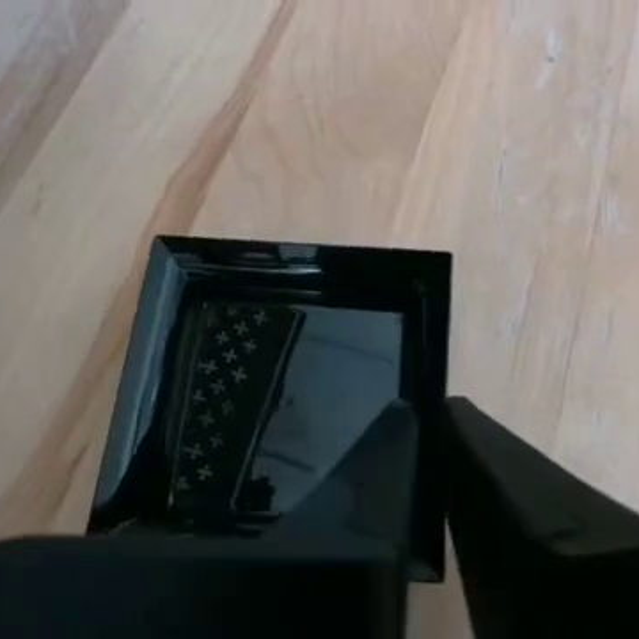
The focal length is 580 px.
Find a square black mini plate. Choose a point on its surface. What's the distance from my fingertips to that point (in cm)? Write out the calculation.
Where the fingertips would meet: at (422, 421), depth ≈ 10.9 cm
Square black mini plate: at (290, 331), depth ≈ 12.7 cm
Forward = object depth - fingertip depth = 12.7 - 10.9 = 1.8 cm
Right of the fingertips ≈ -2.7 cm
Down from the fingertips ≈ -1.7 cm
Straight-line distance = sqrt(forward^2 + right^2 + down^2) = sqrt(1.8^2 + (-2.7)^2 + (-1.7)^2) = 3.7 cm
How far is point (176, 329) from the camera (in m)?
0.127
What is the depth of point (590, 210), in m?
0.143
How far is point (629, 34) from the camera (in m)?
0.165
